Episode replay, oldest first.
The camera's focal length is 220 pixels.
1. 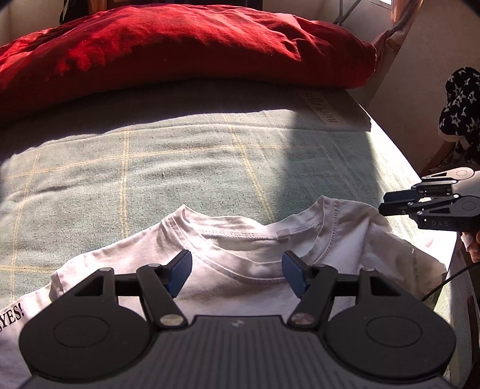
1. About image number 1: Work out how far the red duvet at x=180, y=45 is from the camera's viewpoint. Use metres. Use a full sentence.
From the lens, the red duvet at x=180, y=45 is about 0.321 meters away.
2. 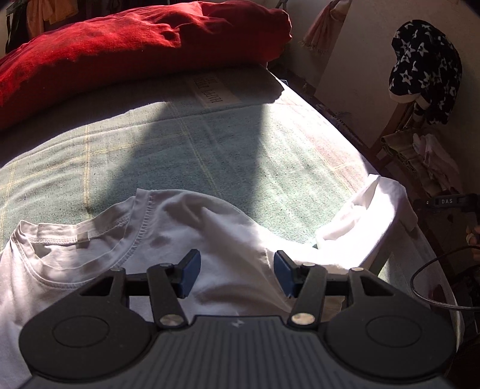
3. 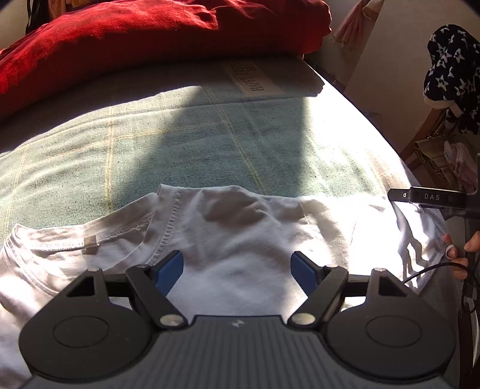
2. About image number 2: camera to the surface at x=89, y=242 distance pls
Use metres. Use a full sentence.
The range from the camera to the surface at x=89, y=242 is 0.199 meters.
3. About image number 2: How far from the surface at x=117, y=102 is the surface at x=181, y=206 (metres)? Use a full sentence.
The 3D distance between the surface at x=181, y=206 and the surface at x=117, y=102 comes to 0.283 meters.
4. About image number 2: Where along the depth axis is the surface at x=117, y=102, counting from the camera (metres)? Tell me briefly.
The depth of the surface at x=117, y=102 is 0.351 meters.
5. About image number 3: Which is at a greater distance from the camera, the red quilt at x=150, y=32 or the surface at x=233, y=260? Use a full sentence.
Of the red quilt at x=150, y=32 and the surface at x=233, y=260, the one farther from the camera is the red quilt at x=150, y=32.
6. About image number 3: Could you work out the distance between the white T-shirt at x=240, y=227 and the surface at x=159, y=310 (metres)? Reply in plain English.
Straight-line distance, the white T-shirt at x=240, y=227 to the surface at x=159, y=310: 0.144 meters.
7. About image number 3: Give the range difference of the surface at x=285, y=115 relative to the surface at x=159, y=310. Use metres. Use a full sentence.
The depth of the surface at x=285, y=115 minus the depth of the surface at x=159, y=310 comes out to 0.256 meters.
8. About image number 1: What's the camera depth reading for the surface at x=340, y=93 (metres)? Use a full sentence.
The distance from the camera to the surface at x=340, y=93 is 0.561 meters.
